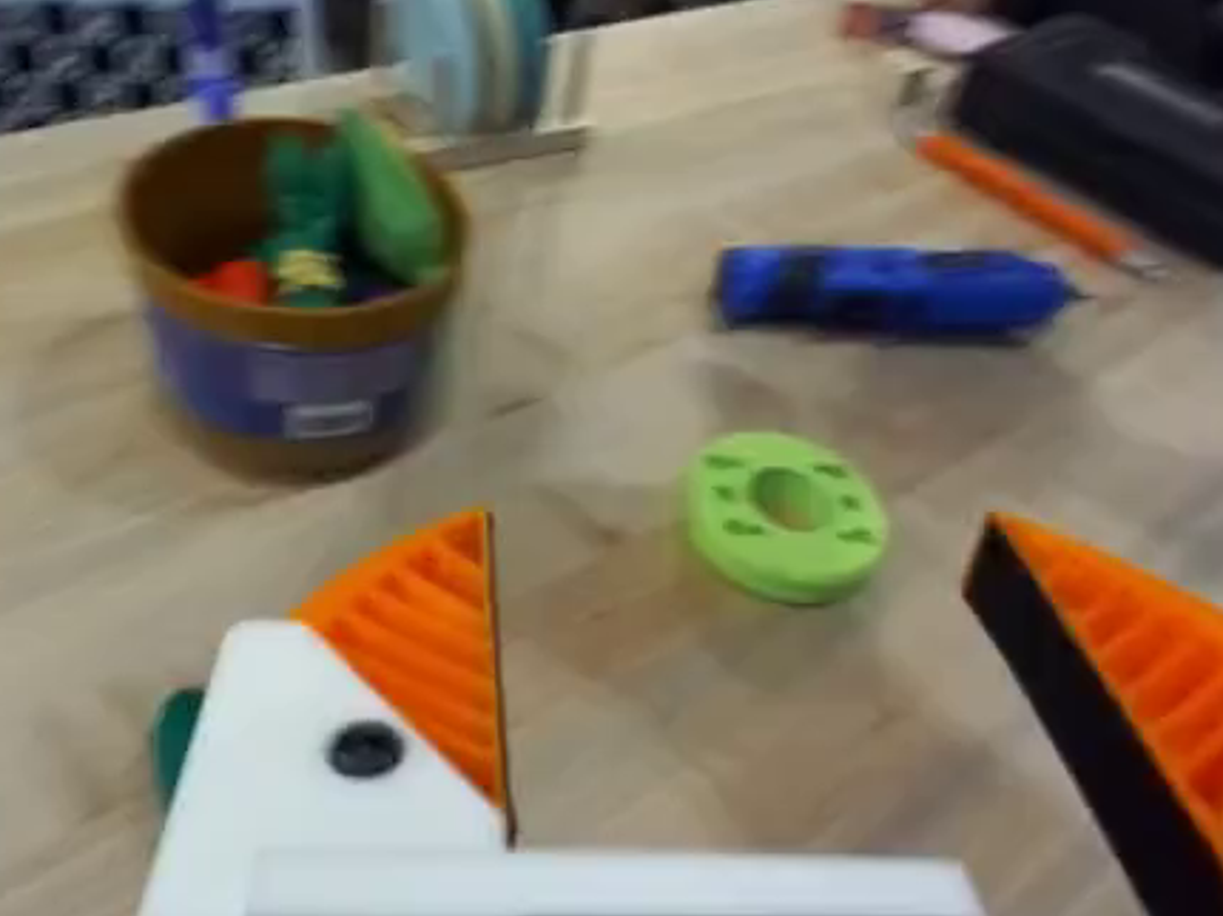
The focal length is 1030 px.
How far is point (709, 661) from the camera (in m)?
0.414
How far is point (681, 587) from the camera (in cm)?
43.6
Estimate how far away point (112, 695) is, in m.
0.365
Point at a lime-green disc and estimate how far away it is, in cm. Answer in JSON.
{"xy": [780, 504], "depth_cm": 47.0}
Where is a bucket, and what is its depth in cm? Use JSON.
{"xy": [294, 382], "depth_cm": 38.9}
